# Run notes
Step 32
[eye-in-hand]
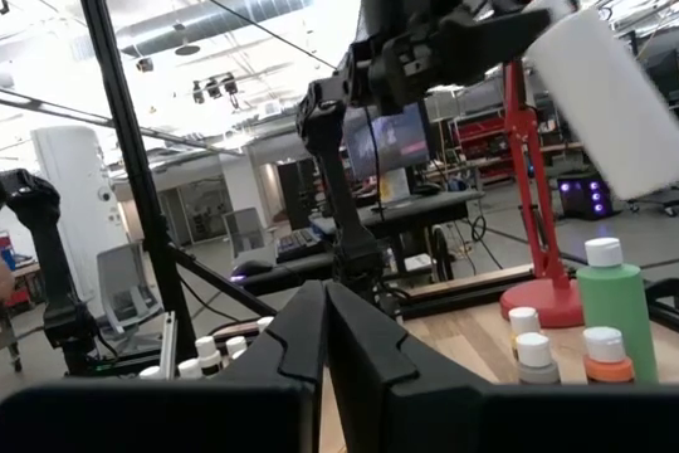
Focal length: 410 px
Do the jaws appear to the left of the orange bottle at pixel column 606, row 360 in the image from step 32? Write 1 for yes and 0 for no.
1

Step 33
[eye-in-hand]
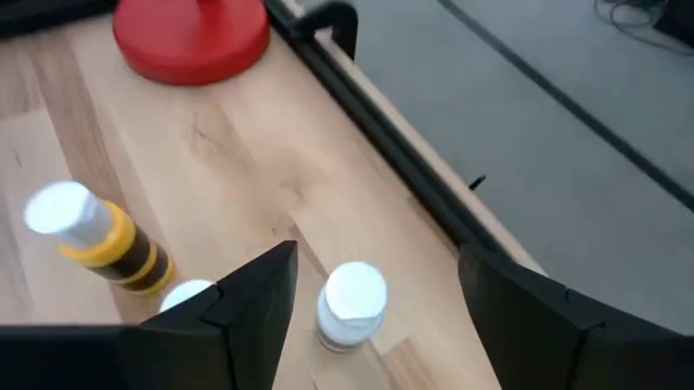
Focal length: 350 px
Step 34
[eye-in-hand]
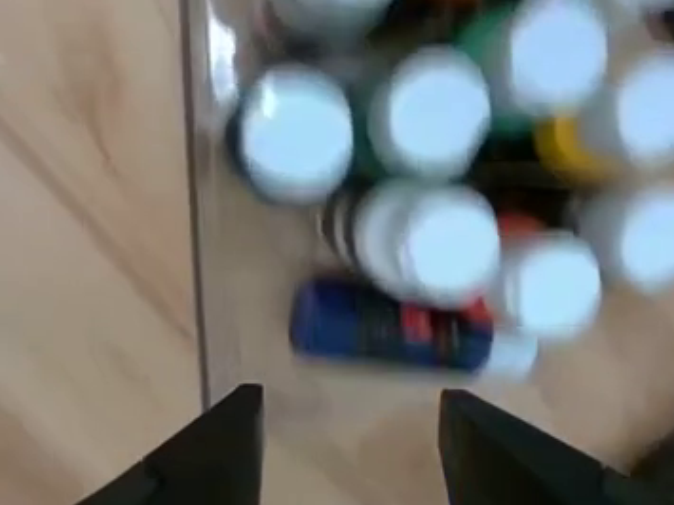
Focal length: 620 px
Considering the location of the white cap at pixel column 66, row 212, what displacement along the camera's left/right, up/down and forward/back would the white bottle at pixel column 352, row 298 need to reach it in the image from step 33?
left 13.0 centimeters, then up 3.6 centimeters, then forward 0.8 centimeters

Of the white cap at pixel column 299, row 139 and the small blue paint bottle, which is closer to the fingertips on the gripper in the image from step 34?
the white cap

